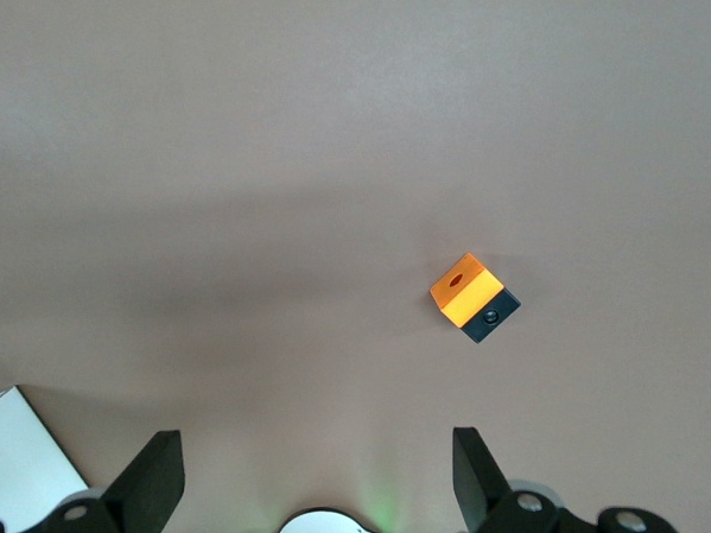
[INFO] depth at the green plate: not in frame
[INFO] pixel of the orange cube: (474, 294)
